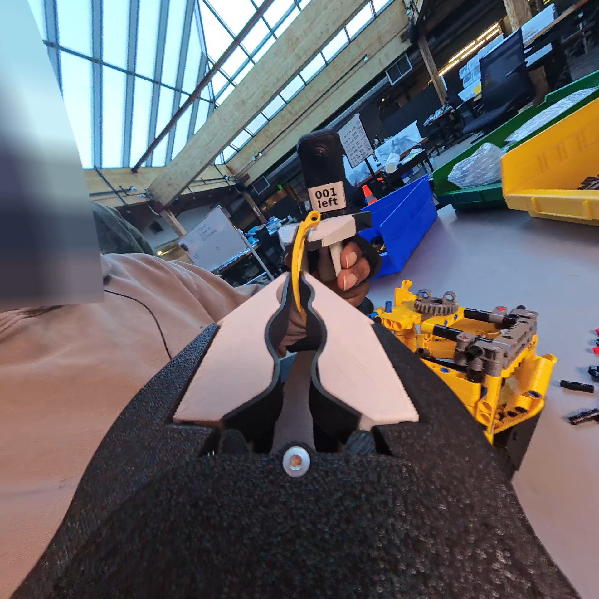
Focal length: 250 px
pixel [576, 227] depth from viewpoint:
12.1 inches.
nearer of pixel [63, 499] and pixel [480, 227]:
Pixel [63, 499].
pixel [463, 324] z distance from camera:
7.9 inches.
